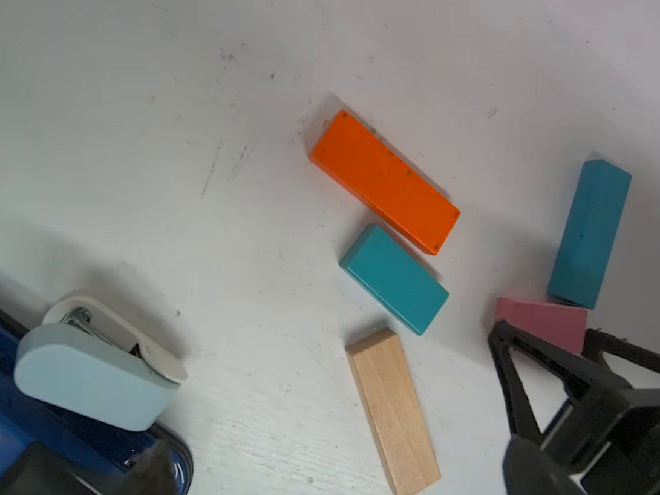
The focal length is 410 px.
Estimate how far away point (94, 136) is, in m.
0.193
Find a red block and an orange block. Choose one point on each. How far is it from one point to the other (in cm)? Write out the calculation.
Red block: pixel (557, 323), depth ≈ 25.8 cm
Orange block: pixel (351, 154), depth ≈ 21.7 cm
Difference in the image plane ≈ 16.1 cm
Depth difference = 25.8 − 21.7 = 4.1 cm
Straight-line distance = √(difference in the image plane² + depth difference²) = √(16.1² + 4.1²) = 16.6 cm
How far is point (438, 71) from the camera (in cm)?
24.5
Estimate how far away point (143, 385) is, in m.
0.173
